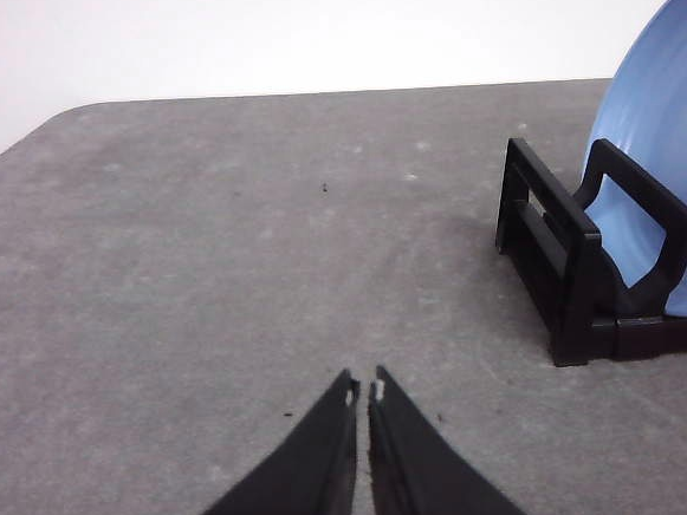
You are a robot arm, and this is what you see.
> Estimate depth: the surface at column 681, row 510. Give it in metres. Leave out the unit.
0.207
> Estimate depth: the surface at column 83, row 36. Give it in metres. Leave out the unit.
0.672
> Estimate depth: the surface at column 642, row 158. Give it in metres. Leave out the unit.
0.342
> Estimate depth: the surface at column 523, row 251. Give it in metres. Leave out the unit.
0.333
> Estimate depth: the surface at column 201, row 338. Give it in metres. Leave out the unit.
0.313
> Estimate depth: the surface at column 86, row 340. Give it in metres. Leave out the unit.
0.319
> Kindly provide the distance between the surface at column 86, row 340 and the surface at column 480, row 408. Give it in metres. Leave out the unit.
0.225
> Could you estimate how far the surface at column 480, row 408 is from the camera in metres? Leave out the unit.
0.257
